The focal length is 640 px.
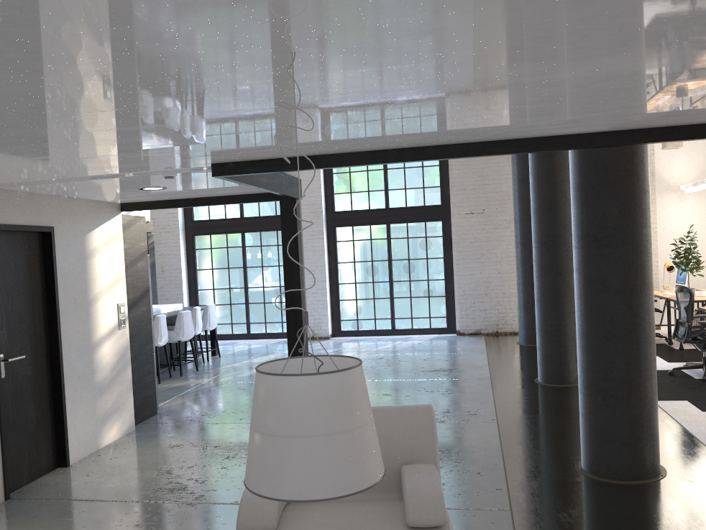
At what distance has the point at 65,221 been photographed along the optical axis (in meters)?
5.50

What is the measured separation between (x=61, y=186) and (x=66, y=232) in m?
0.78

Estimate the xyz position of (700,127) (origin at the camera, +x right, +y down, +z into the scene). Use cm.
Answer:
(193, -76, 355)

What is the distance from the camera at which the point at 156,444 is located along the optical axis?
5869 millimetres

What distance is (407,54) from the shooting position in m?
2.01

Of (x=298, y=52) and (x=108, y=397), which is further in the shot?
(x=108, y=397)

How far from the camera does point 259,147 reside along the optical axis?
355 centimetres

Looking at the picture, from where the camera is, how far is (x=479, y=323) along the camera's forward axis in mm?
12006

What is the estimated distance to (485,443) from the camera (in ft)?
17.7

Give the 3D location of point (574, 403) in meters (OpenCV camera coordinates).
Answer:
(2.28, 1.43, 6.55)

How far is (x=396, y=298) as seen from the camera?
12.6 meters

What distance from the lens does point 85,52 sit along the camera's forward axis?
184cm

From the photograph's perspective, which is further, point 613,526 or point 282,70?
point 613,526

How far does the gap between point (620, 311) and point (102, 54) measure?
369 centimetres

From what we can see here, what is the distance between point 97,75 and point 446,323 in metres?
10.8

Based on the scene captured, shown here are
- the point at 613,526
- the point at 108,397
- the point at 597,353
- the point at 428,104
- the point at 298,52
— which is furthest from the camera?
the point at 108,397

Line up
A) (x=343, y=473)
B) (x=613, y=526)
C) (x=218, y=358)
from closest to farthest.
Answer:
(x=343, y=473) < (x=613, y=526) < (x=218, y=358)

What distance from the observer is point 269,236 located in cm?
1303

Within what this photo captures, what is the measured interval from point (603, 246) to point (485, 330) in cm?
778

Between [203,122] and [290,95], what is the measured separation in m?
0.59

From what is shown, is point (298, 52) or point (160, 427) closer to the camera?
point (298, 52)

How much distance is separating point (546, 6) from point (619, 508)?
3.35 m

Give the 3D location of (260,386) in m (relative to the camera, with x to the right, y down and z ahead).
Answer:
(-0.27, 0.36, 1.86)
